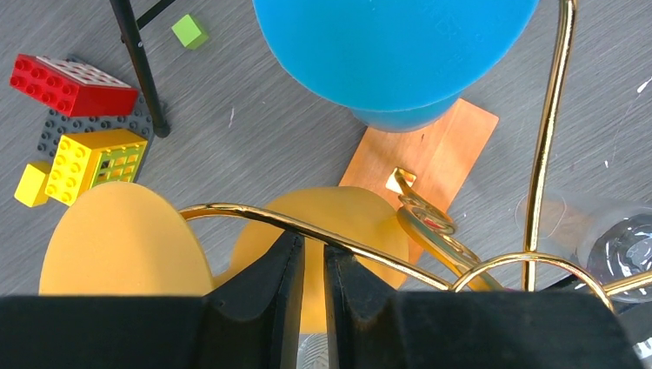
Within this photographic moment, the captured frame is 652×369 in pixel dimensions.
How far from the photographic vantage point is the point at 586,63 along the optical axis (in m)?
0.40

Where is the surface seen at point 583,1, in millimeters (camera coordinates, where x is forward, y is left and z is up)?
(389, -264, 187)

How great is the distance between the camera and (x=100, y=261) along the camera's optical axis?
109 mm

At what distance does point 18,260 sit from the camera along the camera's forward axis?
1.628 feet

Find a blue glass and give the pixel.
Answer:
(392, 42)

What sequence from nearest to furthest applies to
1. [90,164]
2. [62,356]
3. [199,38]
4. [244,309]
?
[62,356]
[244,309]
[90,164]
[199,38]

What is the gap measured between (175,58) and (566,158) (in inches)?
17.93

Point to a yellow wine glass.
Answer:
(123, 242)

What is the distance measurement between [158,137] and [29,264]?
26.5 centimetres

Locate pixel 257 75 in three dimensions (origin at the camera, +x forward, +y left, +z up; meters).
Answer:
(0.427, 0.078, 0.124)

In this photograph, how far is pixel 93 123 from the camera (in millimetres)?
441

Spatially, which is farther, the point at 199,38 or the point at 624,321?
the point at 624,321

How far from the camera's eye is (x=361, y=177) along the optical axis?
42.1 centimetres

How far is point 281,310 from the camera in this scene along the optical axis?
3.26 inches

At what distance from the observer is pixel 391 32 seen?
0.09 meters

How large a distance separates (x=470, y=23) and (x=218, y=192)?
40.6 cm

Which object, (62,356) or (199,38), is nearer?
(62,356)

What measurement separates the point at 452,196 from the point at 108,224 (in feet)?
1.21

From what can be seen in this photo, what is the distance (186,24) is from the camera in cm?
39.8
